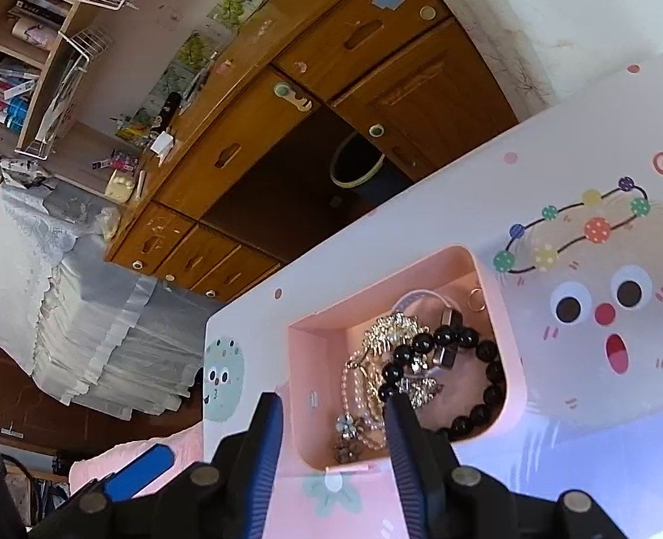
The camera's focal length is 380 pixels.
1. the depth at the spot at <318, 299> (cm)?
approx. 39.6 cm
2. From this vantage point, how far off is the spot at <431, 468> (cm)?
approx. 7.3 cm
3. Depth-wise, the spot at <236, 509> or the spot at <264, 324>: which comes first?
the spot at <236, 509>
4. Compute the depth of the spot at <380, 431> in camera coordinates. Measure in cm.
approx. 27.9 cm
